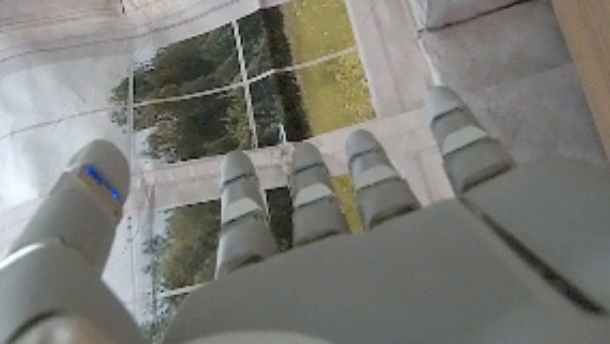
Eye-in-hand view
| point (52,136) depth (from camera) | 0.482m |
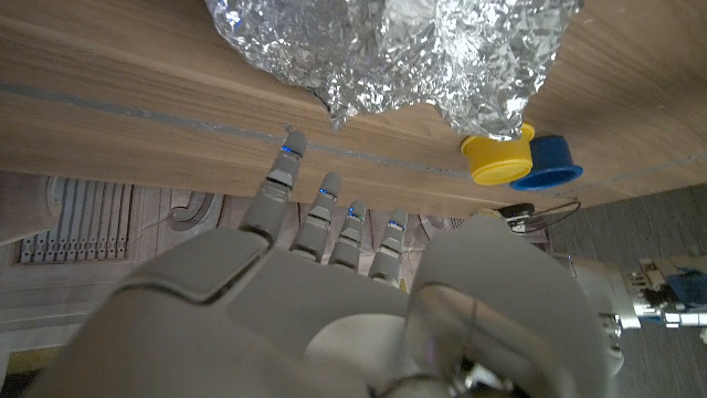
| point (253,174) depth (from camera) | 0.435m |
